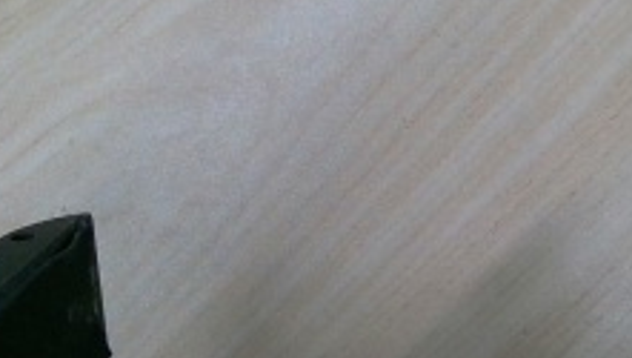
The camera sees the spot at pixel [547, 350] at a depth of 117 millimeters.
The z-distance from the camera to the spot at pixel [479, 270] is 121 millimeters.
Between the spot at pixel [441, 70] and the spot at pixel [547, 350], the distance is 60 millimeters.
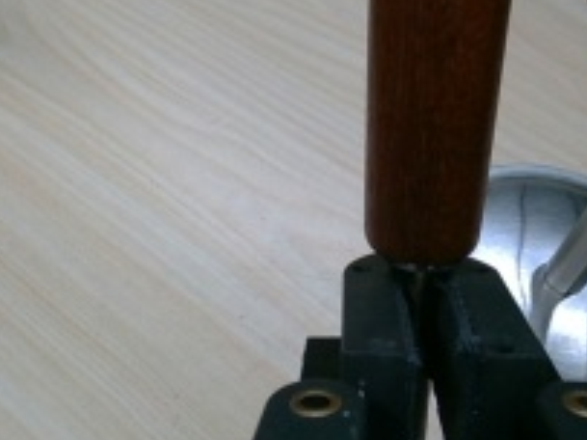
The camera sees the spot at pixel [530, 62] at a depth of 362 millimeters.
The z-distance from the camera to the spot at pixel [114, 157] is 328 millimeters.
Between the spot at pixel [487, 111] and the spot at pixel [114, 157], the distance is 273 millimeters.
